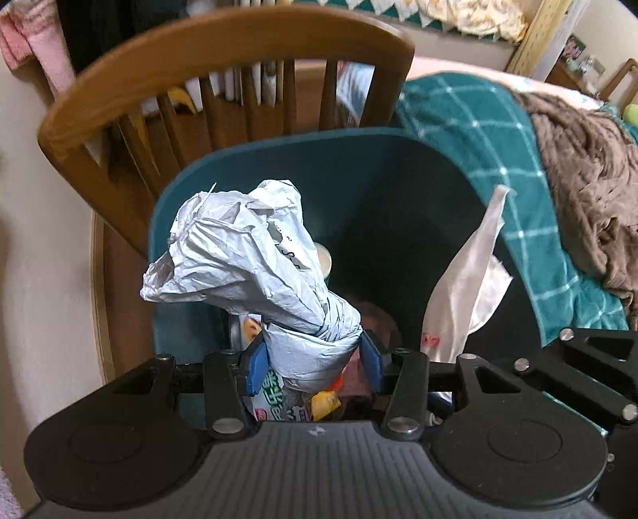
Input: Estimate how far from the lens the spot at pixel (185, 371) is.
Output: roughly 8.6 cm
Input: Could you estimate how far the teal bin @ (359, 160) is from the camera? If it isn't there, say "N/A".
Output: roughly 23.0 cm
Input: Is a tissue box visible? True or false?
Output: false
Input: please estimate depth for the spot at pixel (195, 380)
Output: roughly 8.6 cm
